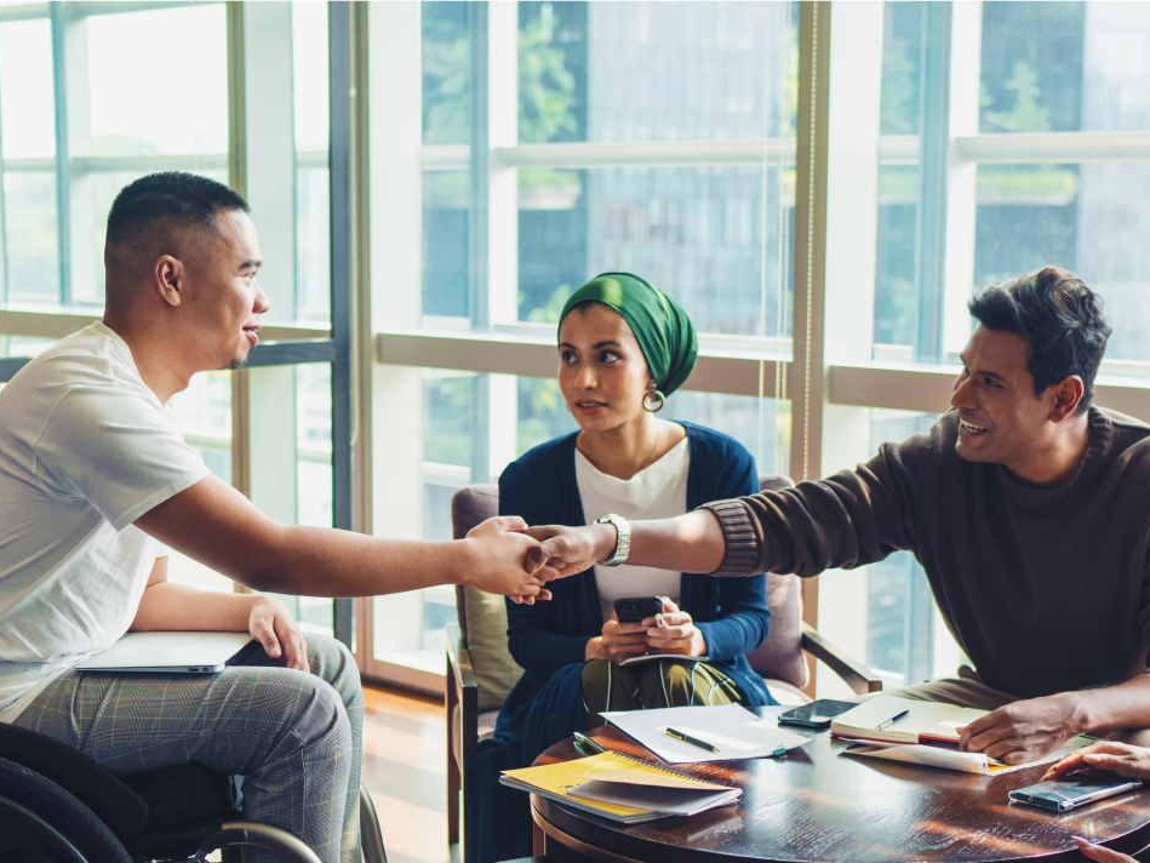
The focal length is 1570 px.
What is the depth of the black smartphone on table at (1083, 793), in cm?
191.9
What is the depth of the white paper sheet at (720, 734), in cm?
216.4
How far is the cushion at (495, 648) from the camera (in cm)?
299.6
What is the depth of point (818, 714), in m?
2.283
